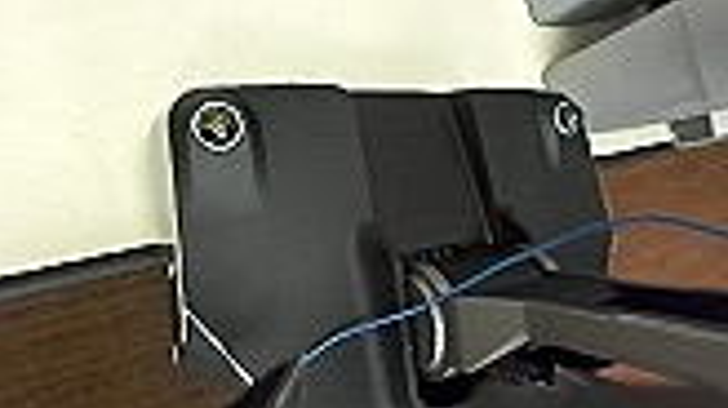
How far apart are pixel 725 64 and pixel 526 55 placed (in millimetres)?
351

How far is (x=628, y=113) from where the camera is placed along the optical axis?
0.809 metres

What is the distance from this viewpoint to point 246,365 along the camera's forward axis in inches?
16.02

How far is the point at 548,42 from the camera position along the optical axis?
2.993 ft

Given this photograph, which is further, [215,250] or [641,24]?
[641,24]

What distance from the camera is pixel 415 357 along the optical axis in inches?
17.00

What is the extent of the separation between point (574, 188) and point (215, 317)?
55.3 cm

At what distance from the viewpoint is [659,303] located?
0.300 meters

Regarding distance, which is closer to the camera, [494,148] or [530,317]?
[530,317]

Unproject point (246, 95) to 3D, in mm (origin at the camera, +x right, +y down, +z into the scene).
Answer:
(-135, -125, 463)

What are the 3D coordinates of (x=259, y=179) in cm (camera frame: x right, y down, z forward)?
(-11.7, -2.7, 45.2)

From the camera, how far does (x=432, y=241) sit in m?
0.538

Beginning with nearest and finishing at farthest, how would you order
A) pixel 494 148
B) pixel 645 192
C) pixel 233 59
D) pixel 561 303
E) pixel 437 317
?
1. pixel 561 303
2. pixel 437 317
3. pixel 494 148
4. pixel 233 59
5. pixel 645 192

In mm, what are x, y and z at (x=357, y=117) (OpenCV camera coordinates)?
(-9, -120, 555)

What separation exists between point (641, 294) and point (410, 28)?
65.1cm

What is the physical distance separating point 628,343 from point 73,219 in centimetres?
72.2

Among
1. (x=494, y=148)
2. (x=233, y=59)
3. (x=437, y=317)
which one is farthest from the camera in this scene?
(x=233, y=59)

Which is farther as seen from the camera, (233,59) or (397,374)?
(233,59)

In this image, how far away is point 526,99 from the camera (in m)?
0.632

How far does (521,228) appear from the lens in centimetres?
56.5

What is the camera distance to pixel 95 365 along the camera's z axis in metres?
0.616

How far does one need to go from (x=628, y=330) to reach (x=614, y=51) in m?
0.755

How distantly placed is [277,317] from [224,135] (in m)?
0.204
